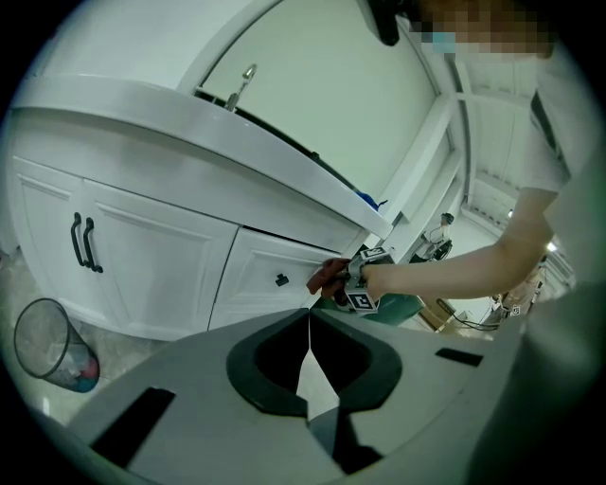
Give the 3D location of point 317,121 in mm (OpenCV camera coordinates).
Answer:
(70, -652, 640)

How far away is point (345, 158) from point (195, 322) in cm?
107.2

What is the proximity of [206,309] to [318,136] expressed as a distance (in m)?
0.912

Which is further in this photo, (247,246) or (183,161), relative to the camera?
(247,246)

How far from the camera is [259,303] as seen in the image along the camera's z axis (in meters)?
0.372

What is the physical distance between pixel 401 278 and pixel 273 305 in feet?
1.137

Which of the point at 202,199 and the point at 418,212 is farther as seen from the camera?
the point at 418,212

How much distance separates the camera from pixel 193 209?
0.590ft

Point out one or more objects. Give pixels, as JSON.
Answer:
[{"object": "white sink cabinet", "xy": [152, 255]}]

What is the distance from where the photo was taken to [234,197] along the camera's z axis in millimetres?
198

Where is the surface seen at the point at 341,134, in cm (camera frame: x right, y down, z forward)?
(21.9, -64.4, 72.1)

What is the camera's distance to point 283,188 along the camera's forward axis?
0.728 feet

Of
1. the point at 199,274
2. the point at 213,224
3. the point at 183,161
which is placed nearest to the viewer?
the point at 183,161

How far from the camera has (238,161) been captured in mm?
142

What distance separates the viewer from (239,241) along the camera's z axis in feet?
0.793

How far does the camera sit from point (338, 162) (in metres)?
0.820

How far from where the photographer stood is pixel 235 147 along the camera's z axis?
131mm

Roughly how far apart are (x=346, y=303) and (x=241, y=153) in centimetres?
36.5
